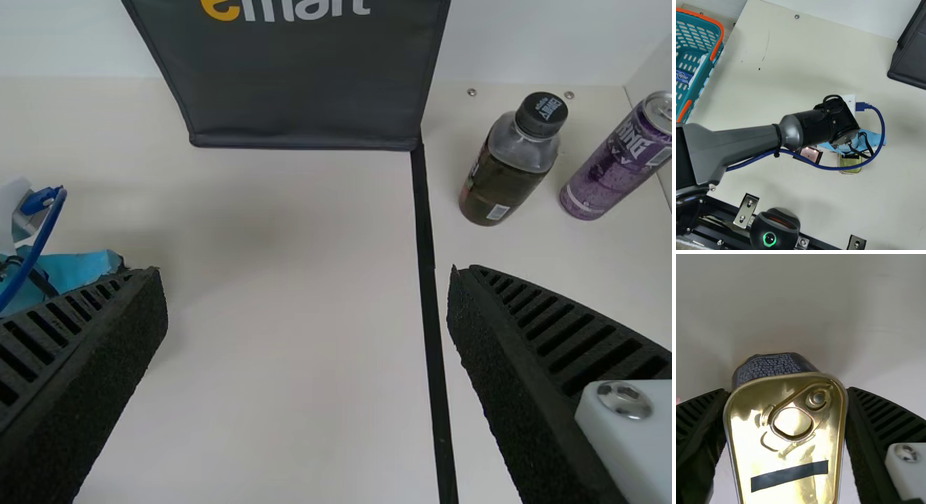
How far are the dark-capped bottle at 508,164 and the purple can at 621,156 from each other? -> 12.2 centimetres
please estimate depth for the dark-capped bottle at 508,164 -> 39.1 centimetres
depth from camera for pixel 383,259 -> 47.6 centimetres
